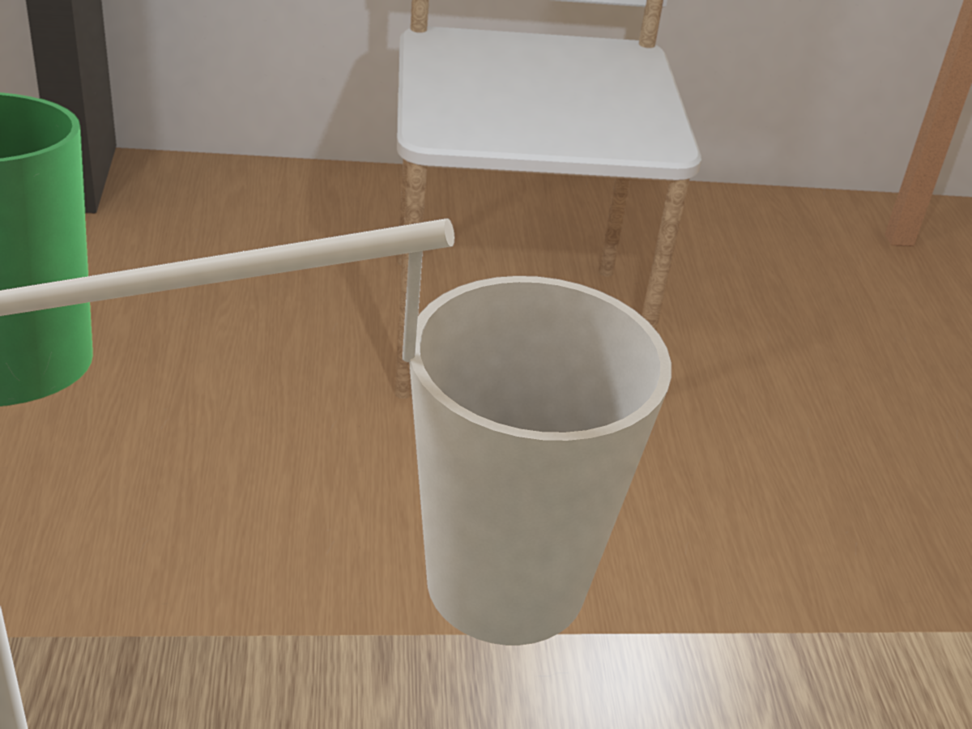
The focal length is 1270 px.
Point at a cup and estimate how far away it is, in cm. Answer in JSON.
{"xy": [518, 486], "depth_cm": 32.8}
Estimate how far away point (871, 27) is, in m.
2.502
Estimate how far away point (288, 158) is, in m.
2.626
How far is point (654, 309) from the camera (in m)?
1.968
